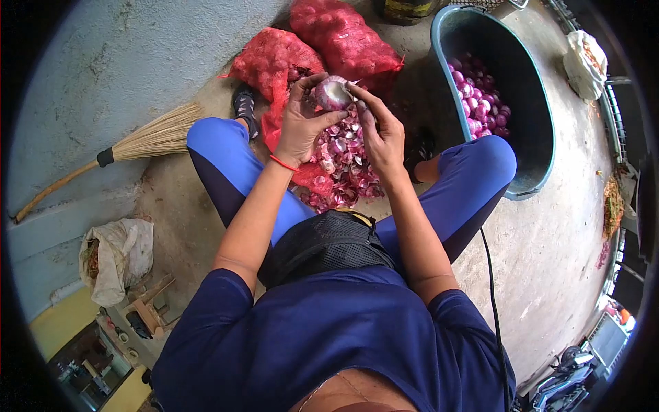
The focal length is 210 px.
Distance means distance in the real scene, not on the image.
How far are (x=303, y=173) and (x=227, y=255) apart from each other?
45.5 cm

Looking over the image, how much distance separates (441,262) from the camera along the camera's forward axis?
314 millimetres

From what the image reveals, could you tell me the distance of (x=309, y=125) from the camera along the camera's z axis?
0.280m

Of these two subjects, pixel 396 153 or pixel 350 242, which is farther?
pixel 350 242

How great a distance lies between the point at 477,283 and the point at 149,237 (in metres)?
1.753

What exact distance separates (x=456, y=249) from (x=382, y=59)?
1.856ft

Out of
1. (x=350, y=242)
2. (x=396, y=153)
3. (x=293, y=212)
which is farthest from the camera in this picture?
(x=293, y=212)

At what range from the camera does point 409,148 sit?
2.340ft

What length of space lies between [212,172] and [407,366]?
0.396 m

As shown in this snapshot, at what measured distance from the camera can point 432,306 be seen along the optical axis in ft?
0.793

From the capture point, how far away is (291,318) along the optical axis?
20.0 centimetres

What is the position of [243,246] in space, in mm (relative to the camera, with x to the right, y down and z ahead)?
(-140, 63, 315)

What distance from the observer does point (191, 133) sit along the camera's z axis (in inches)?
12.15

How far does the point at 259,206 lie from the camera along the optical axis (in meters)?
0.315

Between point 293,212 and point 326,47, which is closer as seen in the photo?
point 293,212

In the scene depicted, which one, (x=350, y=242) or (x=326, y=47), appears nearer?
(x=350, y=242)

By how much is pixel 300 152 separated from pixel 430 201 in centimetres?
26.3

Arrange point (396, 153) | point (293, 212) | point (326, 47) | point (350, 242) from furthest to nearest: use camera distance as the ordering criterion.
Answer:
point (326, 47)
point (293, 212)
point (350, 242)
point (396, 153)

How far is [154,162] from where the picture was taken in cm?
80.8

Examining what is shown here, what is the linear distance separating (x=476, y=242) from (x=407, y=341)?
862 mm

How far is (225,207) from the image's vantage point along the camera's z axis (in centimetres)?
36.3

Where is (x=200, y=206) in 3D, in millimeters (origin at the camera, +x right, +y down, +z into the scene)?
(-603, -1, 847)

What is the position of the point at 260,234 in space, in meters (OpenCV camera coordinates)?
(-0.115, 0.045, 0.331)
